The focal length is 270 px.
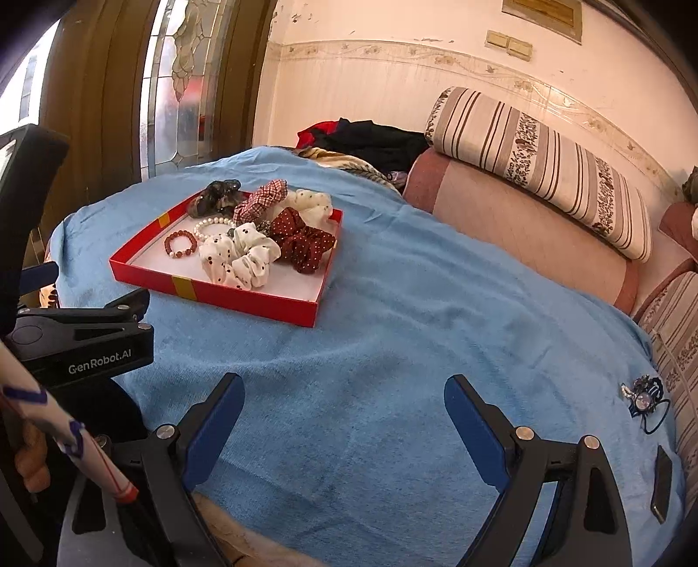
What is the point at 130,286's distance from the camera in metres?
0.238

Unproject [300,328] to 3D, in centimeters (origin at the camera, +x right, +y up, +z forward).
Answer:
(-4.2, -2.6, 25.3)

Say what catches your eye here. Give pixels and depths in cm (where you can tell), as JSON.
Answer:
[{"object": "red bead bracelet", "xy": [179, 244]}, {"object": "shallow red tray", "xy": [209, 291], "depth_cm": 23.5}, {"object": "striped bolster", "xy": [541, 170], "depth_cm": 46.6}, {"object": "charm", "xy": [644, 395]}, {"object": "dark phone", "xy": [661, 484]}, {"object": "pearl bracelet", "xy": [213, 220]}]

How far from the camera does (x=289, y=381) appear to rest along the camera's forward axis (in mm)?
200

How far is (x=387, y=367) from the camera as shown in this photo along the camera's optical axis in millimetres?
238

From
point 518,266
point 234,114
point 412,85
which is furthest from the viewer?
point 234,114

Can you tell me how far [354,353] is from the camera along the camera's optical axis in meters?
0.240

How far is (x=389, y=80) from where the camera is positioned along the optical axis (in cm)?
75.6

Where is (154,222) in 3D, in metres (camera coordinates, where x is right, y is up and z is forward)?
(-0.272, 0.114, 0.301)

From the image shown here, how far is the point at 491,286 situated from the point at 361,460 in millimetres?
351

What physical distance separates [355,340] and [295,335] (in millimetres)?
58

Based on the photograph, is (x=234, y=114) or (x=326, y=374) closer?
(x=326, y=374)

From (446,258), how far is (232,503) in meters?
0.443

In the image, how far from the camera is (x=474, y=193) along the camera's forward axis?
597mm

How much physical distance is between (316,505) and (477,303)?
0.326m

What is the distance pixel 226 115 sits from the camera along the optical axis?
90.4 cm

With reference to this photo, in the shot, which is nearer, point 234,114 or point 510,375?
point 510,375

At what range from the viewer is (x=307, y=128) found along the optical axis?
934 mm
